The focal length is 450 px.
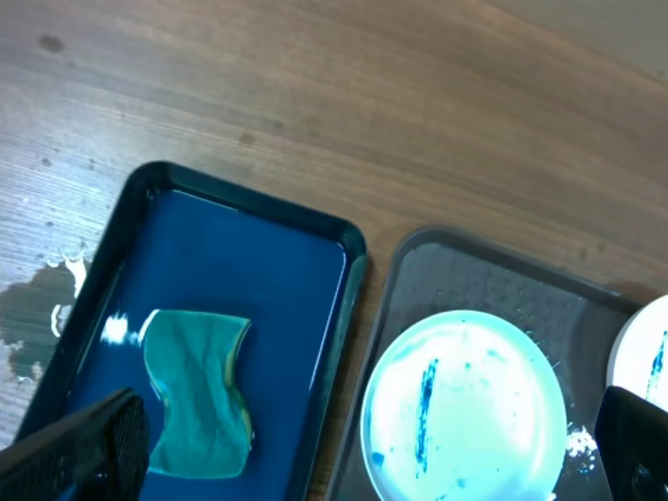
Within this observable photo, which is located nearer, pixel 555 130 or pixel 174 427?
pixel 174 427

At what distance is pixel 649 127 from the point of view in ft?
1.638

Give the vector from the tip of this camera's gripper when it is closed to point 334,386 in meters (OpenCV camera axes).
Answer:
(-0.006, 0.077, 0.275)

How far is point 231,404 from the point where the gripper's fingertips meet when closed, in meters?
0.257

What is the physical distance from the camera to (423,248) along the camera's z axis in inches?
16.19

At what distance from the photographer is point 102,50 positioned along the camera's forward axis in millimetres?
406

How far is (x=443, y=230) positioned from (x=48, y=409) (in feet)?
1.077

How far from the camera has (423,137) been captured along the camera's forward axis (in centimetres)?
44.2

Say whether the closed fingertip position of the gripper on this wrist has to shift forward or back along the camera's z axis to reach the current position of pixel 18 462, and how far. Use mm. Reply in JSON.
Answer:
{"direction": "back", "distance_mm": 27}

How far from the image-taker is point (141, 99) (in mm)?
402

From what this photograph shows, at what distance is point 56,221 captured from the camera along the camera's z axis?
14.36 inches

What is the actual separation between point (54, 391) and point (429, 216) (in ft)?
1.058

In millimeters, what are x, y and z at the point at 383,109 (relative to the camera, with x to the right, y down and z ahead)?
(49, -139, 441)

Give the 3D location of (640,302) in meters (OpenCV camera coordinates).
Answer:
(0.314, 0.054, 0.435)

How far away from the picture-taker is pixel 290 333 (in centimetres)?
37.3

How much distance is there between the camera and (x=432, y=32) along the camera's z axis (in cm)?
47.3

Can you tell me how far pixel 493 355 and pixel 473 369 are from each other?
0.076 ft

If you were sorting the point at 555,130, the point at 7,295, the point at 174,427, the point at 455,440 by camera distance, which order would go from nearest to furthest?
the point at 174,427
the point at 7,295
the point at 455,440
the point at 555,130

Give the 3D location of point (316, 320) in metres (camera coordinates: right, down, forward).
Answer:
(-0.014, 0.058, 0.379)

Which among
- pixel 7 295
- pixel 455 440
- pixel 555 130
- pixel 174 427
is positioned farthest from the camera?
pixel 555 130

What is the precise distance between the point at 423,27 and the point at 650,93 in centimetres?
29.3

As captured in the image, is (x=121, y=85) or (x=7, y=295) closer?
(x=7, y=295)

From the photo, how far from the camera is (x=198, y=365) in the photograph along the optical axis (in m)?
0.328

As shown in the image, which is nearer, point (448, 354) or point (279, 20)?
point (448, 354)

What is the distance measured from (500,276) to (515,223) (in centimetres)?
6.0

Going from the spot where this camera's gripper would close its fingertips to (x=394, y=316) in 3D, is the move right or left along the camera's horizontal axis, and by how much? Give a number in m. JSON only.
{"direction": "right", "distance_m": 0.046}

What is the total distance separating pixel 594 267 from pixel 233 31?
1.398 feet
